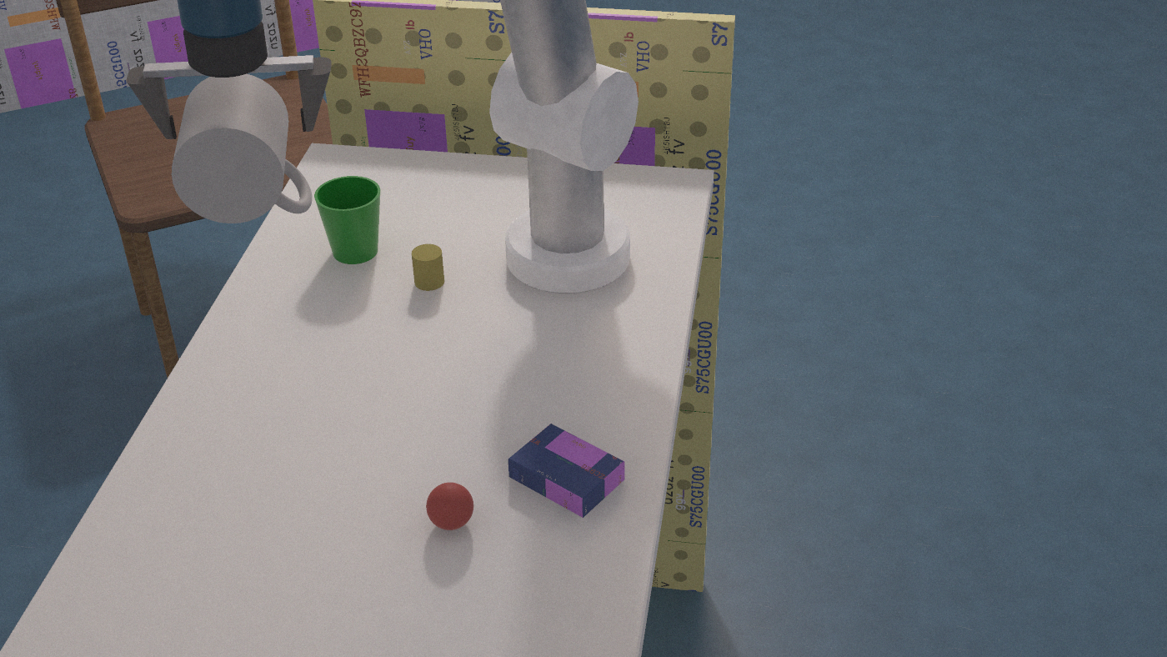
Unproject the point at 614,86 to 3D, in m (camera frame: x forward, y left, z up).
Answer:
(1.390, -0.031, 0.241)

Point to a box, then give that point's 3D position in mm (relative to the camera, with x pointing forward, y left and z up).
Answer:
[567, 469], at (1244, 14, -126)

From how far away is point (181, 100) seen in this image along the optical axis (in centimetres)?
270.5

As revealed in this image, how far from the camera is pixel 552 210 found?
1.47 m

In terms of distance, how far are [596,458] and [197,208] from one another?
16.61 inches

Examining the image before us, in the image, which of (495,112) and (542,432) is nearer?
(542,432)

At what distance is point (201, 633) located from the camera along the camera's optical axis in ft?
3.71

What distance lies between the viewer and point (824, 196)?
3.26 meters

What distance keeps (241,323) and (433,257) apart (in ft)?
0.69

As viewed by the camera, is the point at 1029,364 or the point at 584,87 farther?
the point at 1029,364

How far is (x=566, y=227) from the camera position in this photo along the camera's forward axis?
1.48 meters

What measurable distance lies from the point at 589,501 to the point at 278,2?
1.74 meters

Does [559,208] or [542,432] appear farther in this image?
[559,208]

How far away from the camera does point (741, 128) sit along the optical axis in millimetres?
3515

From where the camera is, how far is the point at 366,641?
1.12 metres

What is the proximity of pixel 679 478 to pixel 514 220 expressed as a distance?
28.90 inches

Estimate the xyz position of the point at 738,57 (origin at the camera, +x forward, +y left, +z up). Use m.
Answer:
(3.829, -0.426, 0.743)

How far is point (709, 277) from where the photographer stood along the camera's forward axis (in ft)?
6.28

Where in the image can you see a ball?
(449, 506)
